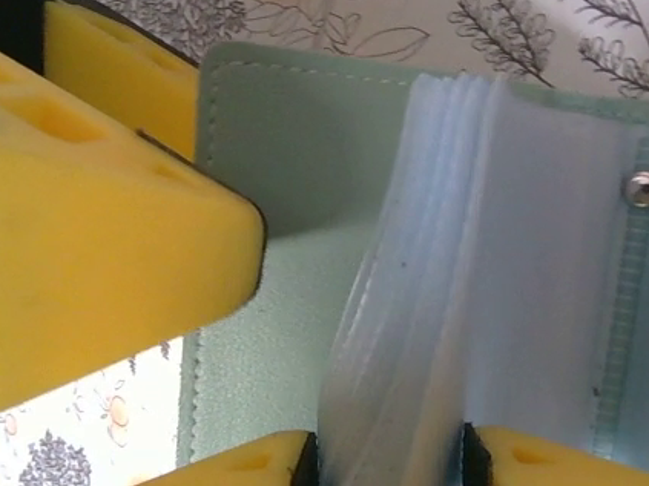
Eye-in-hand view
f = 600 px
[request] Need the closer of the spot at pixel (x=65, y=147) and the spot at pixel (x=560, y=149) to the camera.
[reply] the spot at pixel (x=65, y=147)
[request] Find the real distance, not the image one, between the spot at pixel (x=431, y=351) and the spot at pixel (x=560, y=149).
[reply] 41 mm
[request] What distance separates the spot at pixel (x=431, y=351) from the camera?
[reply] 86 mm
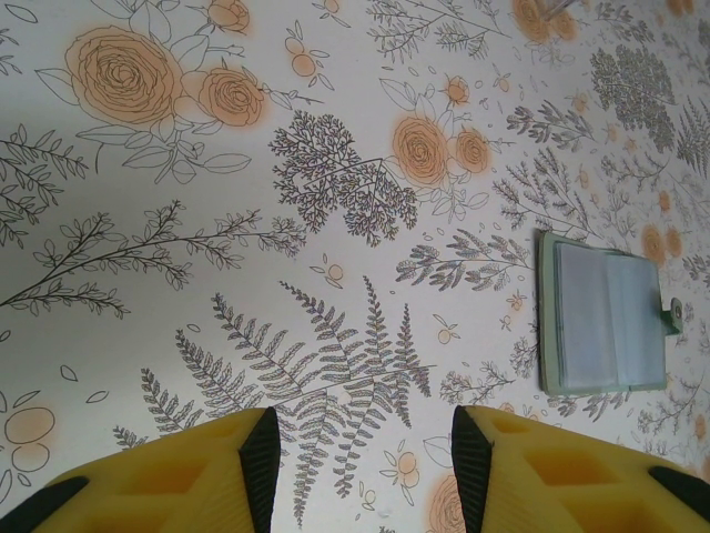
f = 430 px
[request] Need the closer of the spot at pixel (x=233, y=249) and the spot at pixel (x=514, y=308) to the camera.
[reply] the spot at pixel (x=233, y=249)
[request] Find the real distance, not the image one, between the spot at pixel (x=158, y=81) and the spot at pixel (x=551, y=455).
[reply] 186 mm
[request] What distance separates the spot at pixel (x=638, y=268) from the camera?
[reply] 327 mm
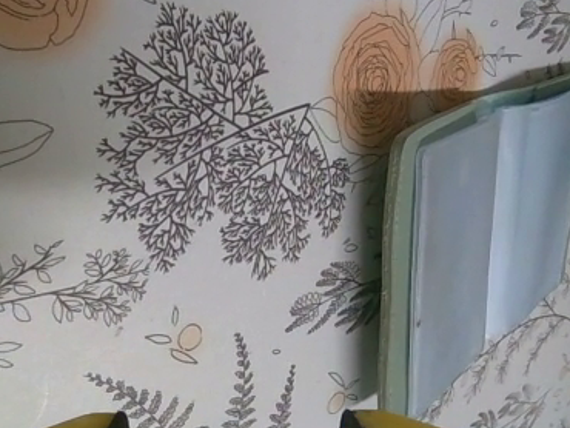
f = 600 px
[request] Need the closer of the spot at pixel (x=499, y=319) and the spot at pixel (x=432, y=234) to the camera.
[reply] the spot at pixel (x=432, y=234)
[request] Find the real distance, not the image one, between the spot at pixel (x=87, y=362) and the spot at pixel (x=432, y=234).
[reply] 109 mm
[request] What distance separates the spot at pixel (x=87, y=362) from the camera?
[reply] 129 mm
